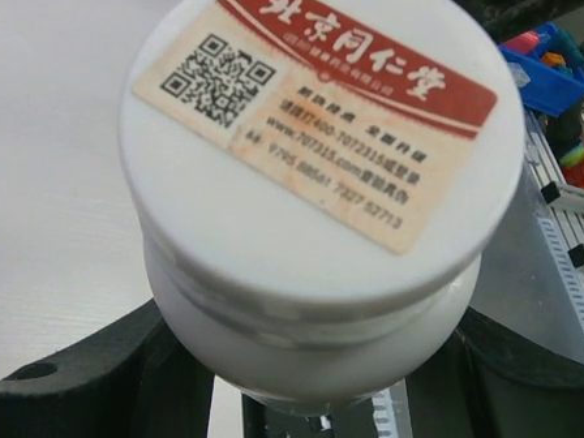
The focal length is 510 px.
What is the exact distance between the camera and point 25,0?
0.53 m

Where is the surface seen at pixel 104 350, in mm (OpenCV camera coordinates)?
(-30, 21, 85)

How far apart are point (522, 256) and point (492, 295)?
11.0 centimetres

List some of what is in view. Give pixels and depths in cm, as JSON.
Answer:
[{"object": "small white bottle", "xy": [320, 145], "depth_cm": 4.8}]

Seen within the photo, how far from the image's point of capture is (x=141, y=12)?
0.60 m

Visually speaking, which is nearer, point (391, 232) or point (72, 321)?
point (391, 232)

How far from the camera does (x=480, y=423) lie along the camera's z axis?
0.07 meters

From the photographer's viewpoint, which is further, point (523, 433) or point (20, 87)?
point (20, 87)

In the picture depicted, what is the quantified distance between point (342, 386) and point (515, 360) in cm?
2.9

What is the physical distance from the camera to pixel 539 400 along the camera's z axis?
0.175ft

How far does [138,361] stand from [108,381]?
0.01 metres

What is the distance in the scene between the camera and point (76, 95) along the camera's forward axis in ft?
1.63

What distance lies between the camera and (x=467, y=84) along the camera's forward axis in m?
0.05

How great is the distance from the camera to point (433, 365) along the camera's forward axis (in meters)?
0.10

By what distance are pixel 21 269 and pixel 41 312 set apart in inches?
1.47

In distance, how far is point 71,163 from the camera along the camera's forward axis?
455 mm

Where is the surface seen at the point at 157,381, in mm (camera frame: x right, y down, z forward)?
(-23, 27, 88)

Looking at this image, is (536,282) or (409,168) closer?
(409,168)
